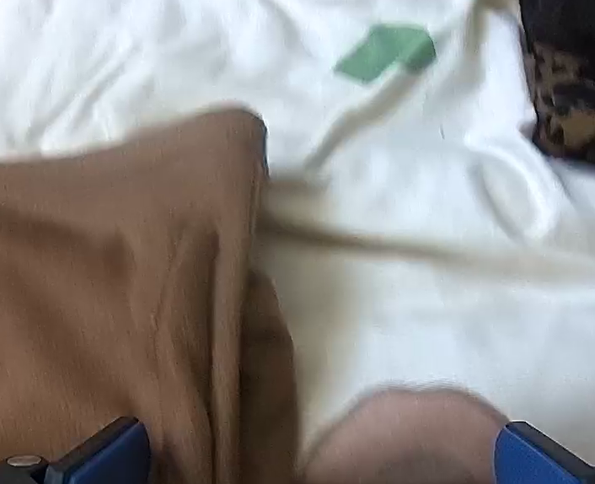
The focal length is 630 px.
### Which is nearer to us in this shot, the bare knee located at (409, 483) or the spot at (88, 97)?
the bare knee located at (409, 483)

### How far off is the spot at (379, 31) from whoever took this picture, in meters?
0.272 m

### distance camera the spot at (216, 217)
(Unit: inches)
7.9 in

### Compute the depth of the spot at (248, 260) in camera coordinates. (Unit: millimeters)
194 mm

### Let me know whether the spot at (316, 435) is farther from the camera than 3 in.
yes

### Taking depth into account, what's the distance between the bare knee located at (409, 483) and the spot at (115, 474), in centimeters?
9.7 cm

